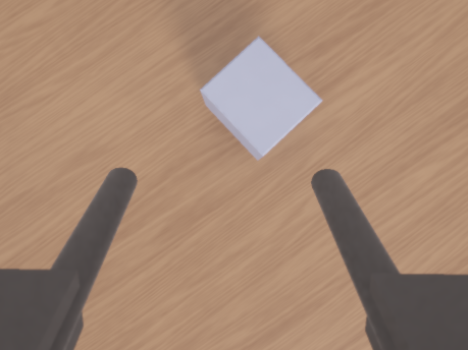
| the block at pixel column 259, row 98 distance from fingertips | 129mm |
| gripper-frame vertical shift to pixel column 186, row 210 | Down: 99mm |
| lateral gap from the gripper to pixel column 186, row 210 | Left: 28mm |
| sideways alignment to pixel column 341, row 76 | Right: 90mm |
